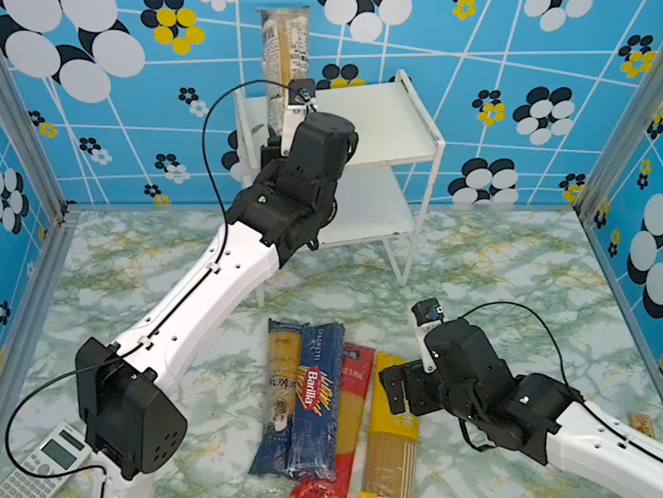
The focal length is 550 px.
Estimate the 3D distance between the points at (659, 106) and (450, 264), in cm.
47.1
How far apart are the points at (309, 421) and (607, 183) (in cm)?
83.0
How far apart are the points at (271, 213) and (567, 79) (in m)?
0.748
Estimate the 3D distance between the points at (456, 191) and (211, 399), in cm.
70.9
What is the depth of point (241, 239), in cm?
55.7
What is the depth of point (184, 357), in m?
0.520
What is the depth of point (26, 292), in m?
1.151
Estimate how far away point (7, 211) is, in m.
1.084
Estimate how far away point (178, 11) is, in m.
0.930
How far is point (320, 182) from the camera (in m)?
0.605
